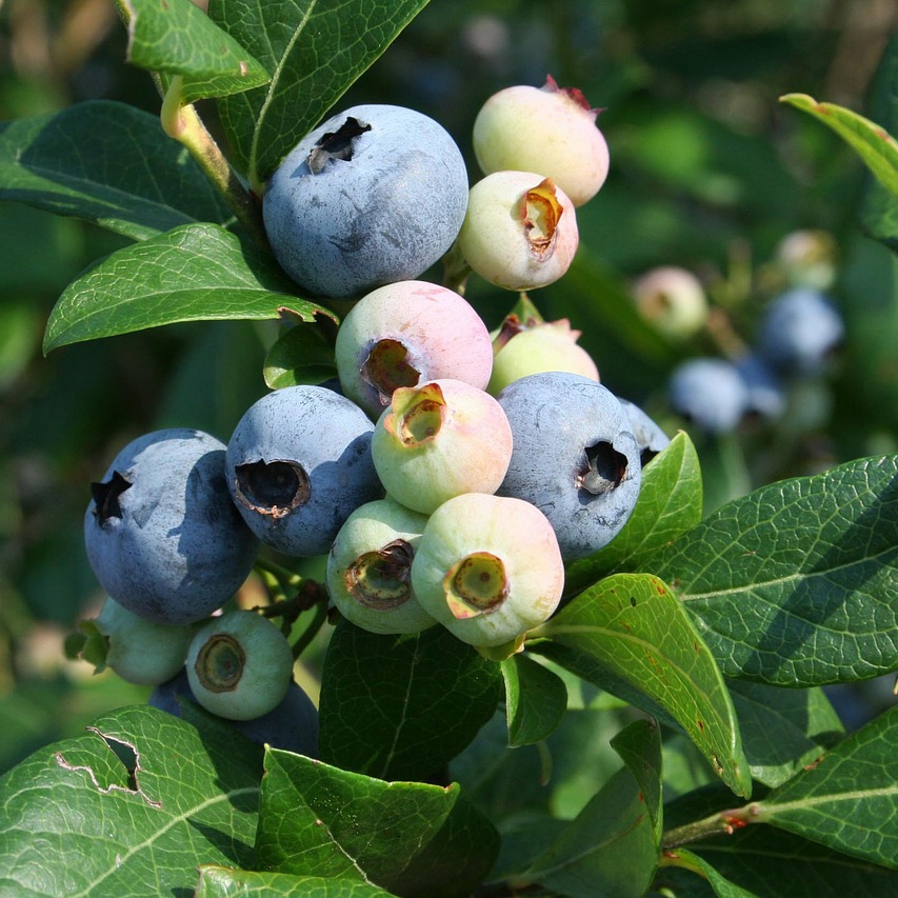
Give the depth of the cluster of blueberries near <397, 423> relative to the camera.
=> Around 13.4 centimeters.
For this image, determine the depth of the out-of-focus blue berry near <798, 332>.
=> Around 26.6 centimeters.
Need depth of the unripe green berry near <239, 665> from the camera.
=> Around 15.0 centimeters.
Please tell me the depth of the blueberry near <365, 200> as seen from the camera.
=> Around 14.3 centimeters.
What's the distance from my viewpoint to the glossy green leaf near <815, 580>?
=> Around 14.8 centimeters.
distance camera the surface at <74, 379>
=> Around 35.3 centimeters.
